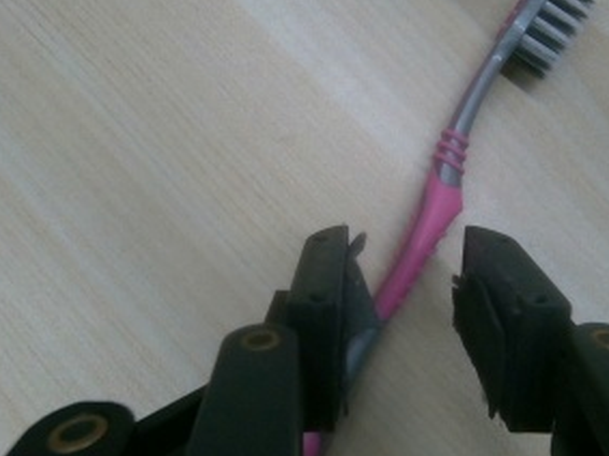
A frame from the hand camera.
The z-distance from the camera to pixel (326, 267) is 8.4 cm.
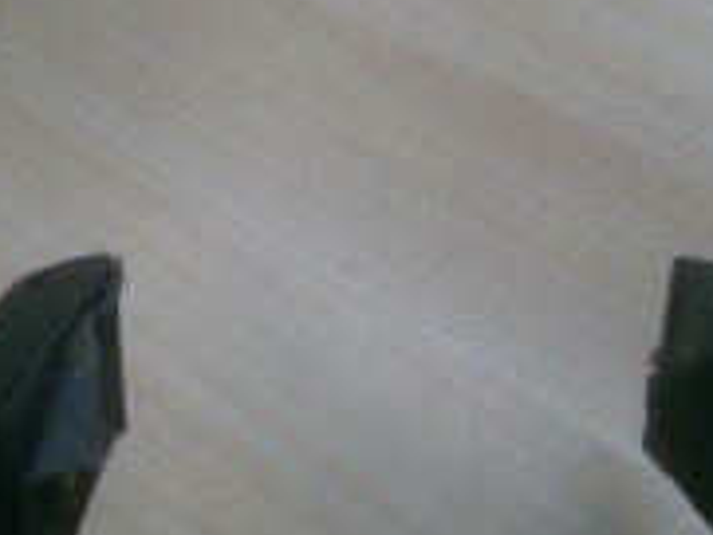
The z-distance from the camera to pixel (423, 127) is 16.2 cm.
